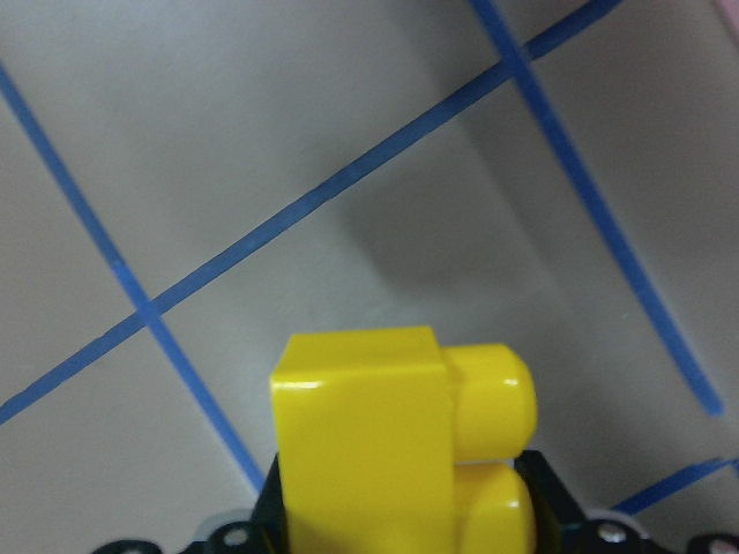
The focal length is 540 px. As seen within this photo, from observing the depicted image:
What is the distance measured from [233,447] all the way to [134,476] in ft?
0.218

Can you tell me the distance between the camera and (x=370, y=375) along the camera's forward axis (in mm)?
127

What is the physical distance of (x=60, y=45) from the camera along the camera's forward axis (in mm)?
295

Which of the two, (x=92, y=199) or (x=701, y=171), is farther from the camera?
(x=92, y=199)

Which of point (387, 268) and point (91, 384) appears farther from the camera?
point (91, 384)

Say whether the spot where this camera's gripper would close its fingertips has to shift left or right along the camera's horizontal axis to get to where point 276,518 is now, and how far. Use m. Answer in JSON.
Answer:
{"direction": "left", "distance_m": 0.034}

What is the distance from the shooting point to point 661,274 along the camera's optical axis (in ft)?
0.923

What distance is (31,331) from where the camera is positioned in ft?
1.049

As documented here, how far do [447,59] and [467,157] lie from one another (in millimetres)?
51

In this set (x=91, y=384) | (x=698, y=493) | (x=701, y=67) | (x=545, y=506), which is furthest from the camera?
(x=91, y=384)

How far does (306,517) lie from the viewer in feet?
0.427

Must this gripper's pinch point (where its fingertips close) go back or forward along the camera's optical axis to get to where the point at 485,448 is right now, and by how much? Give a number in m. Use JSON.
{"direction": "back", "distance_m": 0.024}

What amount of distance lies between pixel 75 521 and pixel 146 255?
176mm

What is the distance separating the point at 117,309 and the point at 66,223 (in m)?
0.057

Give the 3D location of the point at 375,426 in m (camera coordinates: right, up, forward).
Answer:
(0.001, -0.035, 0.128)

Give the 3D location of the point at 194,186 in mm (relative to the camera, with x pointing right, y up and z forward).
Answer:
(-99, 52, 299)

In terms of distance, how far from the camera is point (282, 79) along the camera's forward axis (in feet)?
0.939

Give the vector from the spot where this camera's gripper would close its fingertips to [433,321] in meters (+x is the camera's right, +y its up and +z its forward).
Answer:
(0.021, 0.034, 0.136)

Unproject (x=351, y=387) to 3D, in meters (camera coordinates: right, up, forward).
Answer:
(-0.005, -0.026, 0.127)

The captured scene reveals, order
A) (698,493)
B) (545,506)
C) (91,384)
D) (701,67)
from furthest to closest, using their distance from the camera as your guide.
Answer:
(91,384) → (698,493) → (701,67) → (545,506)

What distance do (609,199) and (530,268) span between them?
0.053 metres

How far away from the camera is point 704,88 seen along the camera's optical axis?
0.876 feet

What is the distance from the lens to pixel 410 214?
0.950 ft

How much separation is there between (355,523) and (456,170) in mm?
200

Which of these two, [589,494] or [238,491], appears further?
[238,491]

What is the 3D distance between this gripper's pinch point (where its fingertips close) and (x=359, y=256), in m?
0.153

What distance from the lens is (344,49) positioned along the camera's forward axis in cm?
28.1
